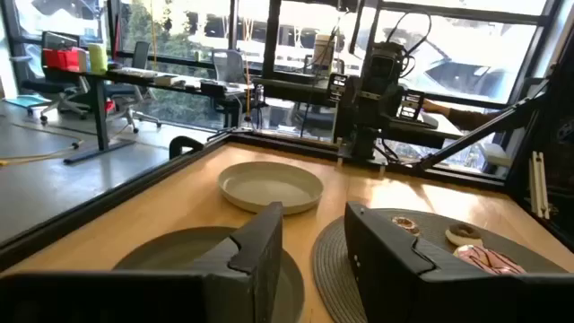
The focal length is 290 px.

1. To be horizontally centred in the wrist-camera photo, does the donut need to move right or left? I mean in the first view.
Left.
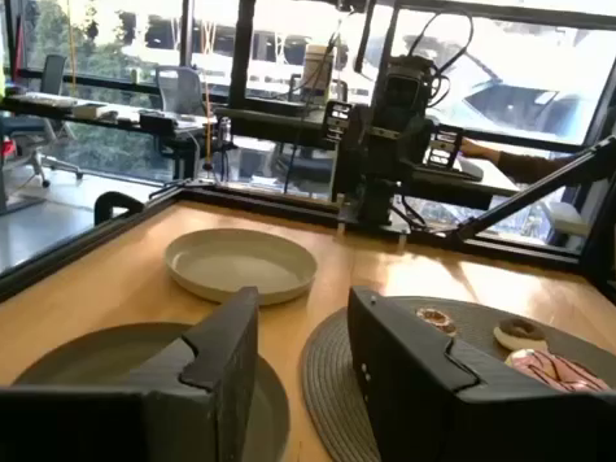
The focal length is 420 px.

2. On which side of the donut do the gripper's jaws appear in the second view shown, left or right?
Left.
